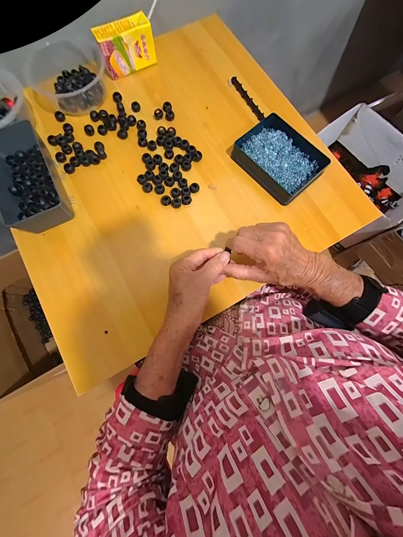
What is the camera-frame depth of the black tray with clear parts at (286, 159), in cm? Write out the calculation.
Opposite edges: (248, 130), (309, 186)
Physical span parallel to the image plane: about 15.2 cm
Span in pixels = sqrt((309 - 248)^2 + (186 - 130)^2) = 83 px
Focal length: about 200 px
Depth = focal length * physical span / span in pixels = 200 * 15.2 / 83 = 36.6 cm
